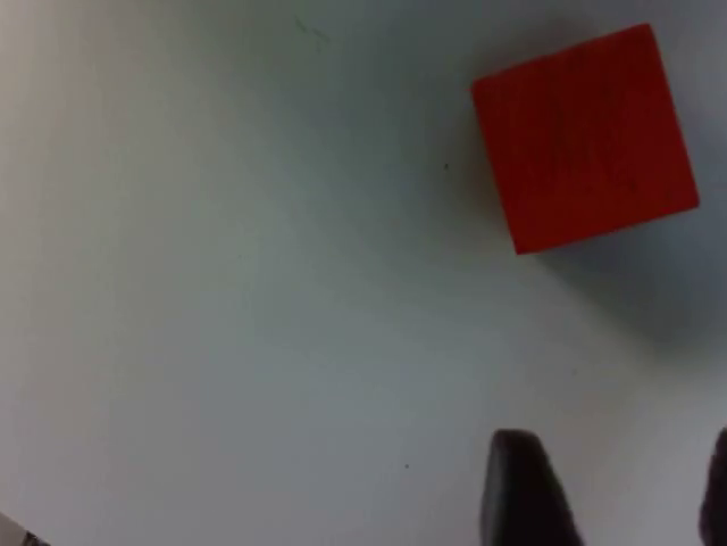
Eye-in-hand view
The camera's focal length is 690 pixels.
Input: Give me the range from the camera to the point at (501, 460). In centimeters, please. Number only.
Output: 10.5
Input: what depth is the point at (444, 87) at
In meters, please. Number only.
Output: 0.253
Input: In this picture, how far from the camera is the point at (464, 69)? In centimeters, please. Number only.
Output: 25.1
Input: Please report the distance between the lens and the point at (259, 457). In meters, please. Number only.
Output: 0.285
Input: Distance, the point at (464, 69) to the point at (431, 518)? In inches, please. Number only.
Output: 6.7
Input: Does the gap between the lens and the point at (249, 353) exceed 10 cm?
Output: Yes.
